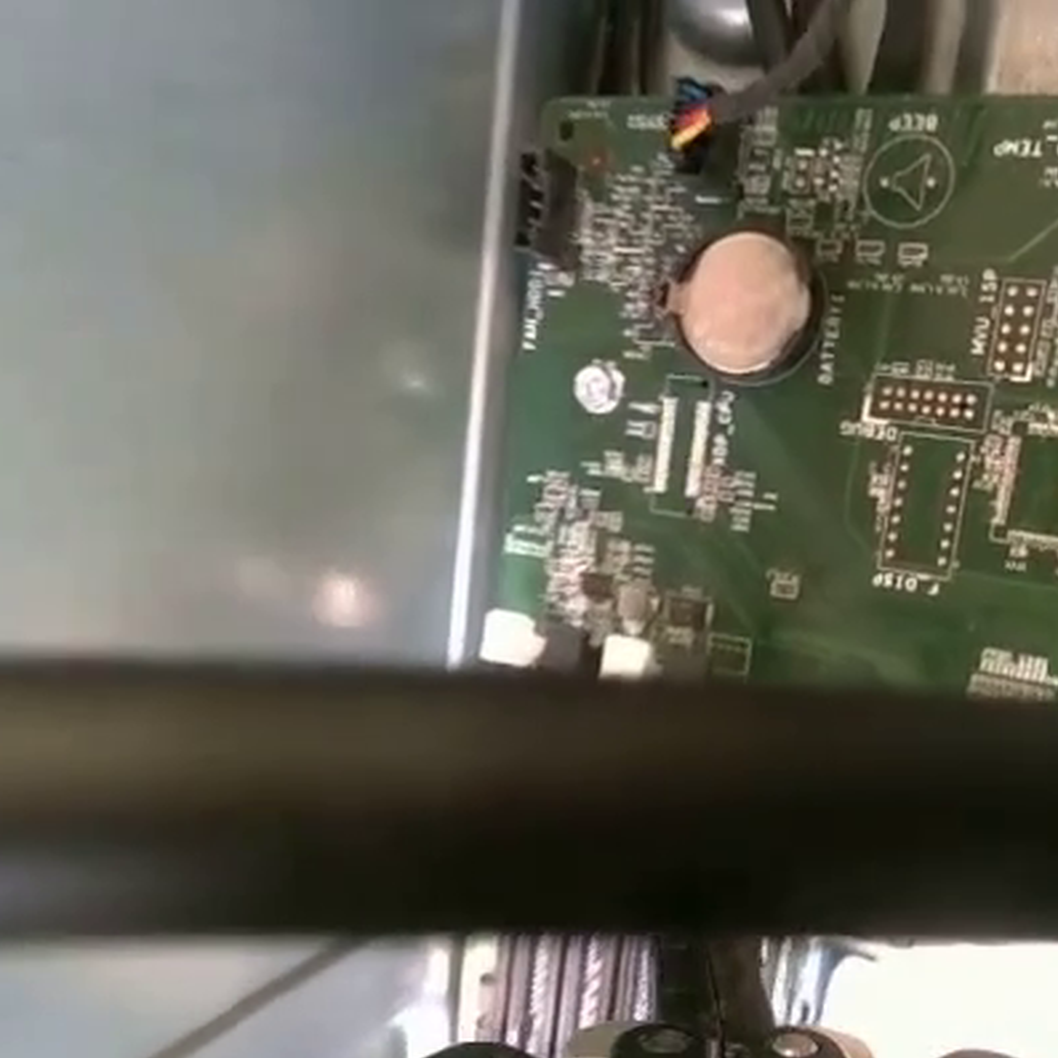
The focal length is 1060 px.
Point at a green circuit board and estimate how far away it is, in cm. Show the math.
Location: (1008, 491)
Edge pixels: (980, 694), (1016, 98)
Size in pixels = sqrt((1016 - 980)**2 + (694 - 98)**2) = 597 px
True size ~ 8.2 cm
Distance = focal length * true size / size in pixels = 1060 * 8.2 / 597 = 14.6 cm
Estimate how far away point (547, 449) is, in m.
0.18
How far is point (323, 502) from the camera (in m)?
0.15
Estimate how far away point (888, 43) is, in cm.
15.0
